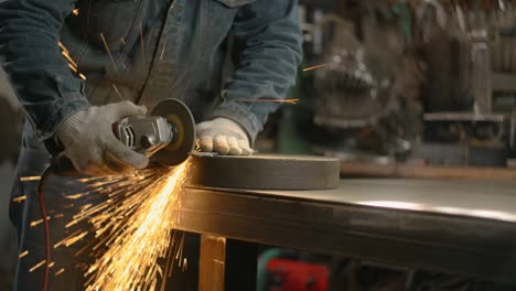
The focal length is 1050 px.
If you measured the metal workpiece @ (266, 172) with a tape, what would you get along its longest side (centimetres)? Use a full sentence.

End to end, the metal workpiece @ (266, 172) spans about 26 cm.

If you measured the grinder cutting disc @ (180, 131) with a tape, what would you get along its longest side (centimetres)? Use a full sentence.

End to end, the grinder cutting disc @ (180, 131) spans about 12 cm.

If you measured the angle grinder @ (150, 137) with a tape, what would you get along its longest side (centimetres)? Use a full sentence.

End to end, the angle grinder @ (150, 137) spans about 27 cm.

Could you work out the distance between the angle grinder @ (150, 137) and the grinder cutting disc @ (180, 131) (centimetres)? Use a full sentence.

The distance from the angle grinder @ (150, 137) to the grinder cutting disc @ (180, 131) is 7 cm.

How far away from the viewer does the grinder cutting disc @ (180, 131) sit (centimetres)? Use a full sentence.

The camera is separated from the grinder cutting disc @ (180, 131) by 189 cm.

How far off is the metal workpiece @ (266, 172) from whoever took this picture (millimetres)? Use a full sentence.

The metal workpiece @ (266, 172) sits 1854 mm from the camera.

